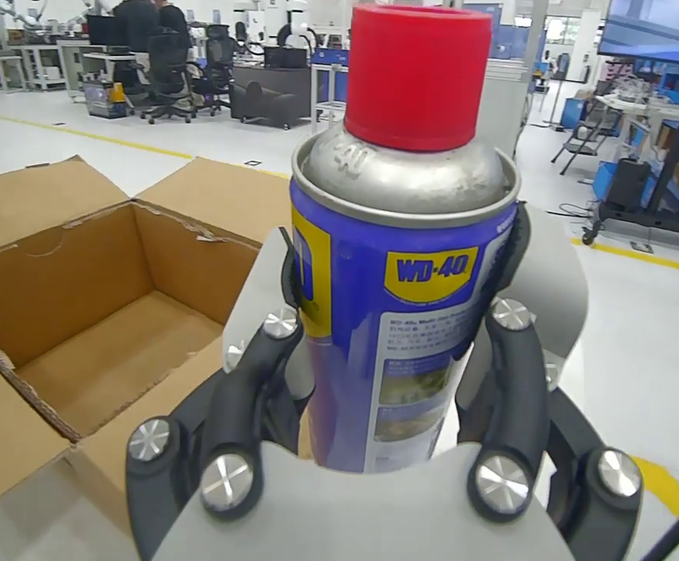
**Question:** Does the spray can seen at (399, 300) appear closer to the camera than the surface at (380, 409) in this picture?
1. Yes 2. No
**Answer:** 1

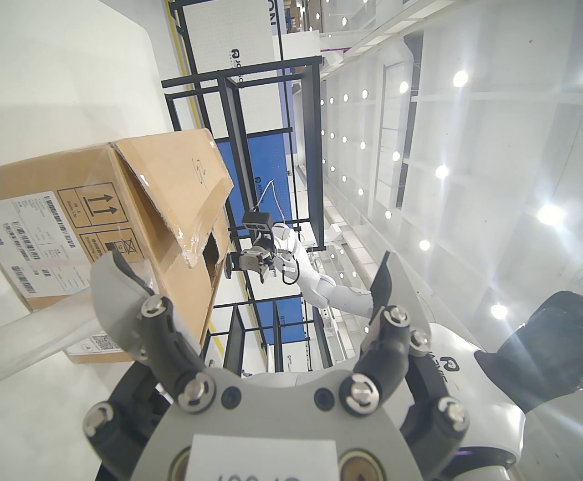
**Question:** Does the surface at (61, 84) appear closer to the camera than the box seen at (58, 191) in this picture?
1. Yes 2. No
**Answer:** 2

